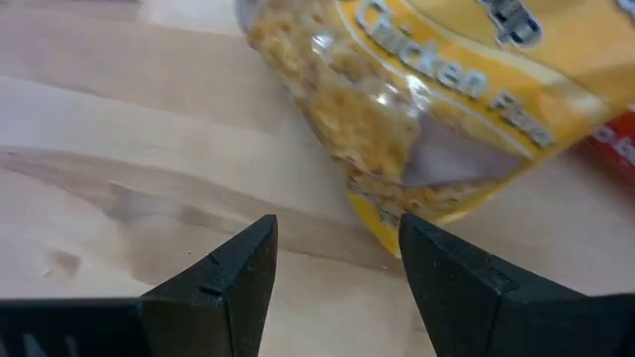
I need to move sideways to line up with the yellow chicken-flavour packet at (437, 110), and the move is 0.026 meters right.
